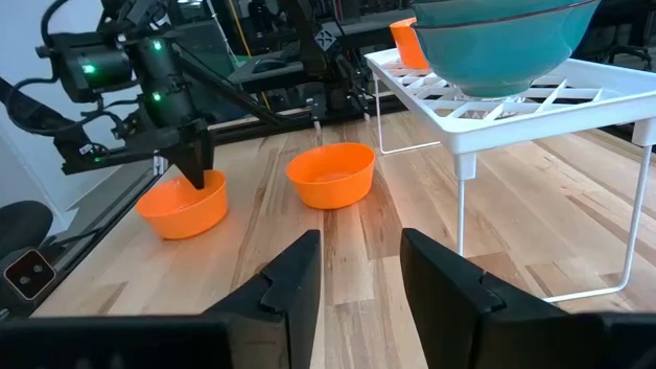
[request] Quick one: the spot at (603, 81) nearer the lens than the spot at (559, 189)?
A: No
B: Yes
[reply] B
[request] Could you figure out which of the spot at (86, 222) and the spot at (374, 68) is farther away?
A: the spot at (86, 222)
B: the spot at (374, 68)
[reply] A
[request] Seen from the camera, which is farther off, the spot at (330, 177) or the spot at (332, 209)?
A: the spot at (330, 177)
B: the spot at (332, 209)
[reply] A
